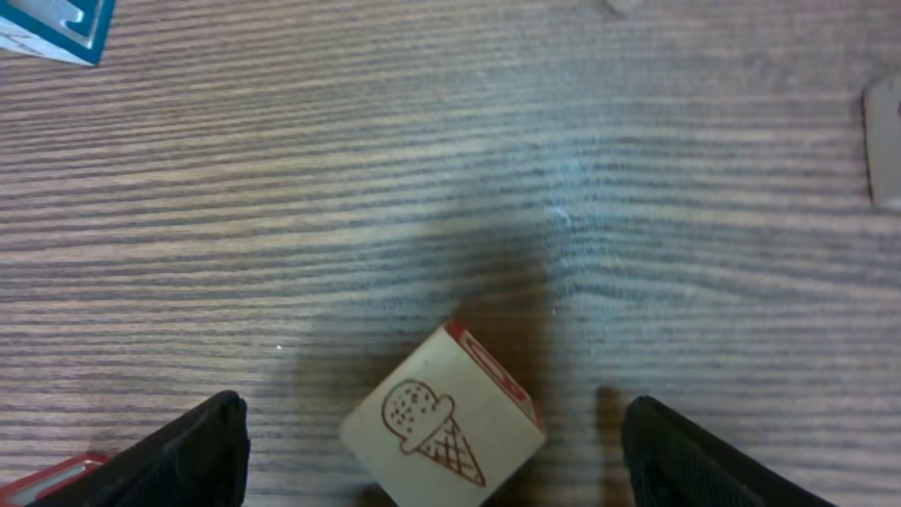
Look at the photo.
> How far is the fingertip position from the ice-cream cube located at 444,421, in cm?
0.9 cm in a straight line.
